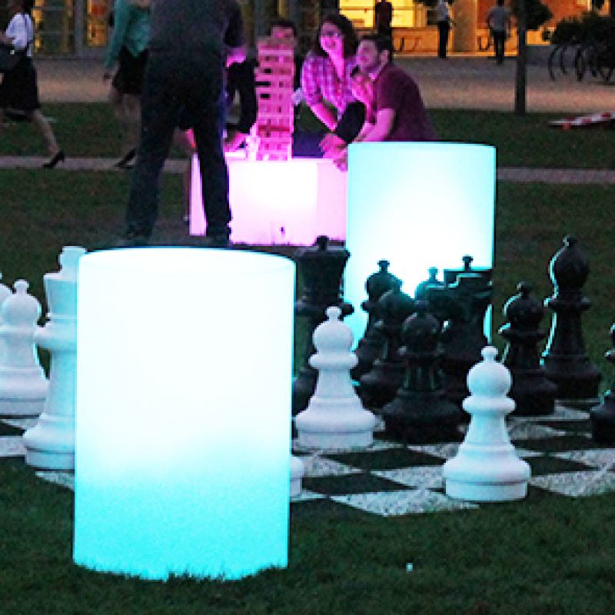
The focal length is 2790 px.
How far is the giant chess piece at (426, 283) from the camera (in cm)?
1031.7
